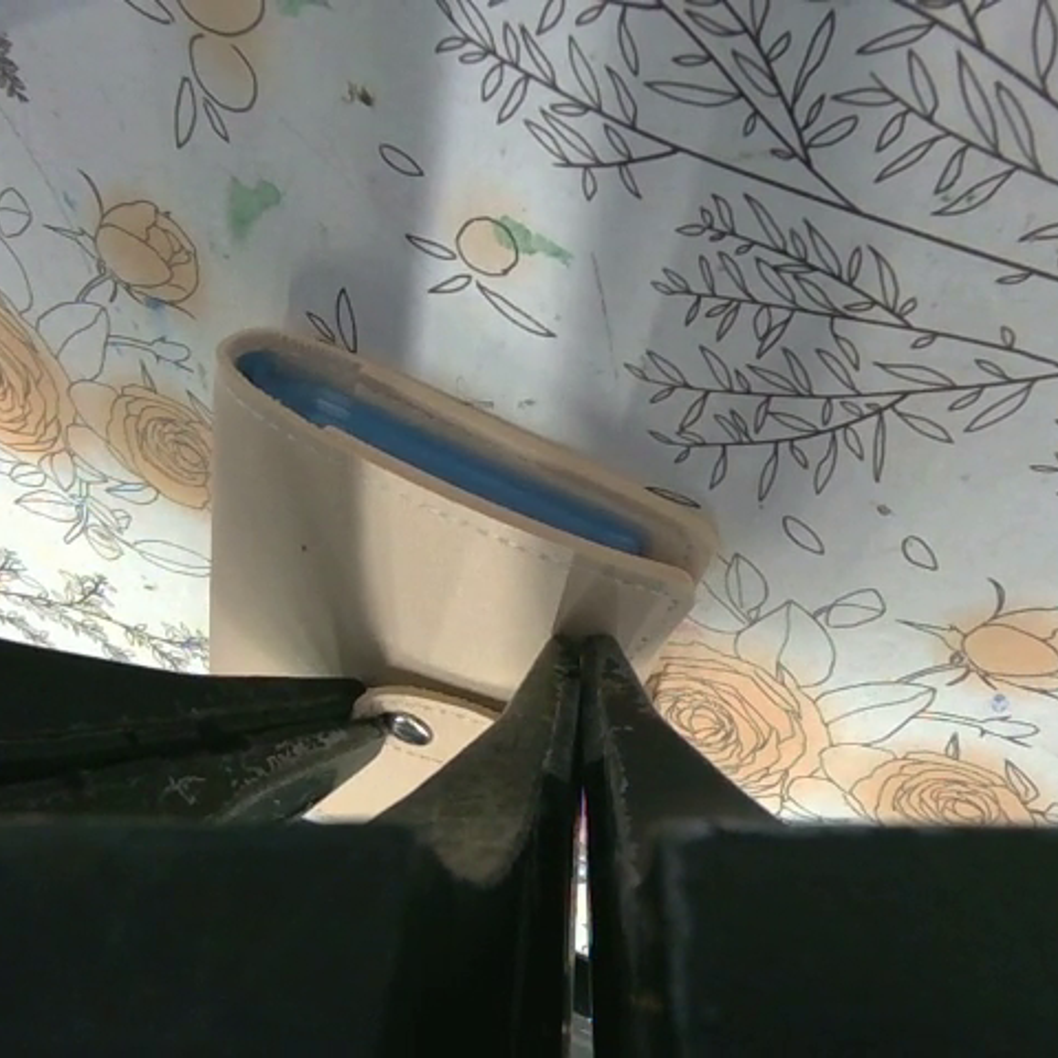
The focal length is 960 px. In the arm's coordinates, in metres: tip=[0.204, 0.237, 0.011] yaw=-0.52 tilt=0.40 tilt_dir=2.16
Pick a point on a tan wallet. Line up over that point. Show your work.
Tan wallet: at (395, 585)
Where the gripper would land: (606, 612)
Error right in the picture: about -0.028 m
Error up in the picture: about 0.011 m
Picture right, in the arm's axes = (cos(yaw), sin(yaw)) = (cos(-0.52), sin(-0.52)) = (0.868, -0.497)
Picture up, in the arm's axes = (-sin(yaw), cos(yaw)) = (0.497, 0.868)
Move = error right * picture right + error up * picture up = -0.028 * (0.868, -0.497) + 0.011 * (0.497, 0.868) = (-0.019, 0.023) m
New position = tip + move = (0.204, 0.237) + (-0.019, 0.023) = (0.185, 0.260) m
Distance to move = sqrt((-0.019)^2 + 0.023^2) = 0.030 m
Lined up to begin with (within 0.02 m)? 0.030 >= 0.02, so no
